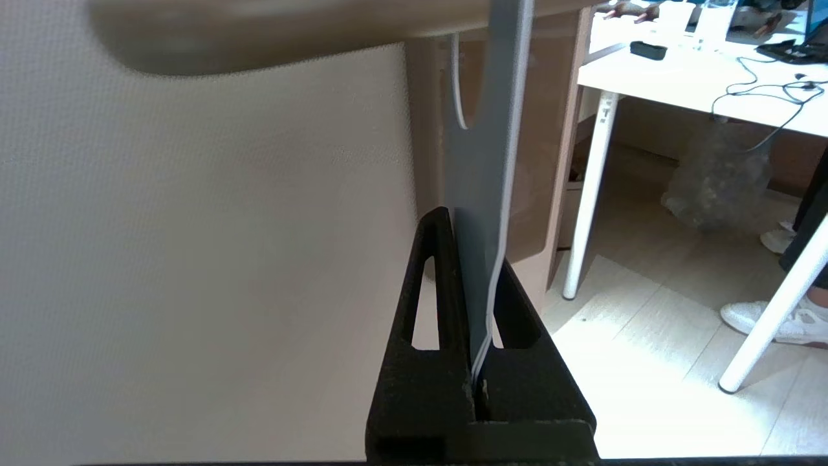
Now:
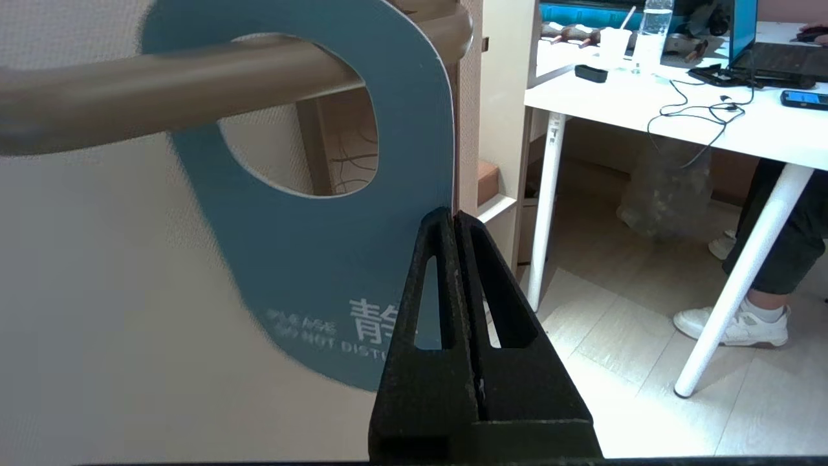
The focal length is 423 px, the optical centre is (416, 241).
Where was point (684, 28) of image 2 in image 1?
[753, 1]
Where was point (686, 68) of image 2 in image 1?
[754, 45]
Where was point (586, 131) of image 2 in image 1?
[632, 115]
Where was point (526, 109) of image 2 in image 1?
[578, 87]
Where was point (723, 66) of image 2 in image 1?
[798, 42]
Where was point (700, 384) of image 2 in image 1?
[747, 380]
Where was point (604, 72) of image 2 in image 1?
[662, 49]
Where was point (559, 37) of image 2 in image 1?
[612, 12]
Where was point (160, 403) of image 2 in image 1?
[243, 360]
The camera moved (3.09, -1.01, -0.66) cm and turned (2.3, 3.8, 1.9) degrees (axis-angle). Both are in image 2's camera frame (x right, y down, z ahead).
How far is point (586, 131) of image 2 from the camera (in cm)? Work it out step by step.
Match in image 1: (632, 115)
Lens distortion: small
Without the rotation = (632, 115) rotated by (-2.3, -3.8, -1.9) degrees = (592, 130)
Shift in x = 592 - 586 = 6 px, too small to triangulate
Depth by eye ≈ 214.4 cm
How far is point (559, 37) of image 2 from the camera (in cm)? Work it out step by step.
Match in image 1: (612, 12)
Lens distortion: small
Without the rotation = (612, 12) rotated by (-2.3, -3.8, -1.9) degrees = (568, 34)
Shift in x = 568 - 559 = 9 px, too small to triangulate
Depth by eye ≈ 126.9 cm
